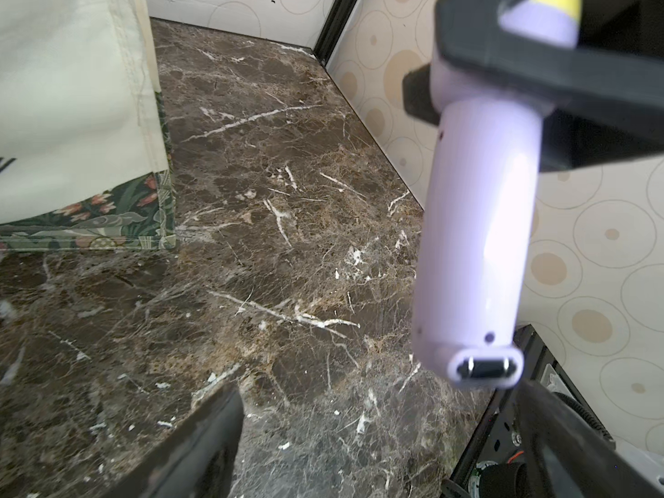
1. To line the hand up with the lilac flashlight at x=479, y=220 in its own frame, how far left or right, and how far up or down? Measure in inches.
right 1.1 inches, up 2.0 inches
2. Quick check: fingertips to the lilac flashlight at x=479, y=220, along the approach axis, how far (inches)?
0.7 inches
